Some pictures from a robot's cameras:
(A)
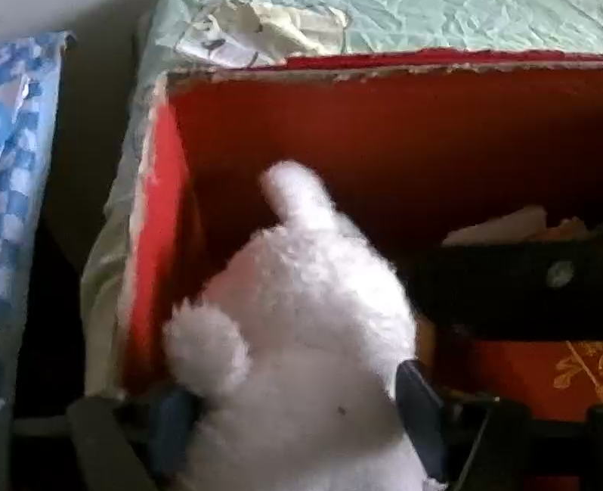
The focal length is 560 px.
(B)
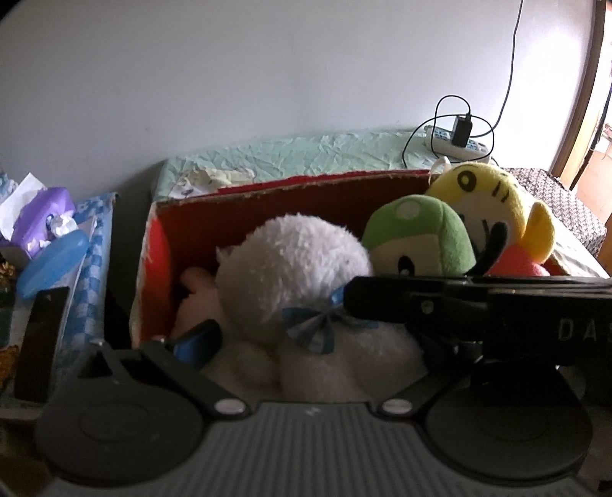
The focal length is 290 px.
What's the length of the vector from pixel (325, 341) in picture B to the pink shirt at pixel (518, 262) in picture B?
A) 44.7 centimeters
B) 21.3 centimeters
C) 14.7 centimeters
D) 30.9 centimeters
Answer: C
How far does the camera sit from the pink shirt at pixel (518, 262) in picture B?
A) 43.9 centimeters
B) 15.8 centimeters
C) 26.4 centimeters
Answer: B
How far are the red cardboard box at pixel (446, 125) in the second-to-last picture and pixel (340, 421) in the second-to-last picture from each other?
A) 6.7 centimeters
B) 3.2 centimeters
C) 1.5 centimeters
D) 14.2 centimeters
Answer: D
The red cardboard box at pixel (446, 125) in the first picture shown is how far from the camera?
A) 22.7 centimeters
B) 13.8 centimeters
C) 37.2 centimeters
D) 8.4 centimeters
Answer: A
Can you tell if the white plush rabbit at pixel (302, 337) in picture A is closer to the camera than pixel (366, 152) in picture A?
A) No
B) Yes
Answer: B
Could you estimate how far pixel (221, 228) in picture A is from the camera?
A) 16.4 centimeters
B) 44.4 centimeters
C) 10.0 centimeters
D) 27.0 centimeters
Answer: D
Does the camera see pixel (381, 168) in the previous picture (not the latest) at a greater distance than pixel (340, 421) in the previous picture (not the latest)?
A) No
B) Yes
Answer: B
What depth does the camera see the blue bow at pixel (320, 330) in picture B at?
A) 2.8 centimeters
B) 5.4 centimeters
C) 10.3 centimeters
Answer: C
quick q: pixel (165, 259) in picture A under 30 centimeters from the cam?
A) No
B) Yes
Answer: B
